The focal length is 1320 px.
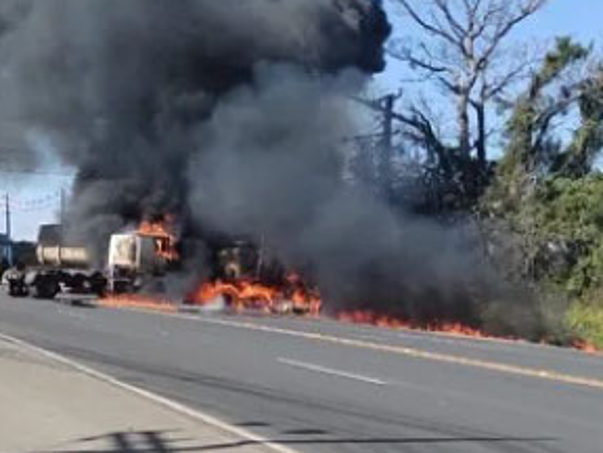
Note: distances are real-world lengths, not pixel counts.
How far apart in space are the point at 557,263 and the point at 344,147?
773 centimetres

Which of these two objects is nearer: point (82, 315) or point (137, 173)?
point (82, 315)

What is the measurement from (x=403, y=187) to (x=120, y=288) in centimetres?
921

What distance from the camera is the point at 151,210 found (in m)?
41.5

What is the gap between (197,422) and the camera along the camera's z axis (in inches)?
442

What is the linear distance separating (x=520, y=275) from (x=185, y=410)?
1069 inches

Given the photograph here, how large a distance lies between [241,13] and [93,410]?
27.7m

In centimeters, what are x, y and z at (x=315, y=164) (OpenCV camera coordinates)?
(36, -166, 3568)

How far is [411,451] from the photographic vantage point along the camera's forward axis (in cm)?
1000

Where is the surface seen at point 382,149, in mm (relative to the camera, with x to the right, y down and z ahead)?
(2439, -2312, 40323)

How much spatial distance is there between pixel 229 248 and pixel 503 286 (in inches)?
334

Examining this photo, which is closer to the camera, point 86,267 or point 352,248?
point 352,248

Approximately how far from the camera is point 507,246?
1541 inches

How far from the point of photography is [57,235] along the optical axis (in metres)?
44.6

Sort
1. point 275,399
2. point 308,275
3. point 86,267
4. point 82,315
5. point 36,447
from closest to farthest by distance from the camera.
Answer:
point 36,447 → point 275,399 → point 82,315 → point 308,275 → point 86,267

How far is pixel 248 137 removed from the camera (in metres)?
36.6

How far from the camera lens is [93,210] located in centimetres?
4230

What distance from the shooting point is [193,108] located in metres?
39.4

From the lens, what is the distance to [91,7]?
38.0 metres

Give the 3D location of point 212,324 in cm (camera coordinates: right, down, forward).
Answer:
(-188, 205, 2781)

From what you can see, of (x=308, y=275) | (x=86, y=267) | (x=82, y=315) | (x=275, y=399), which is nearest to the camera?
(x=275, y=399)

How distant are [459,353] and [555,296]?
15.1 m

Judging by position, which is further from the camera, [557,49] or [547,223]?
[557,49]
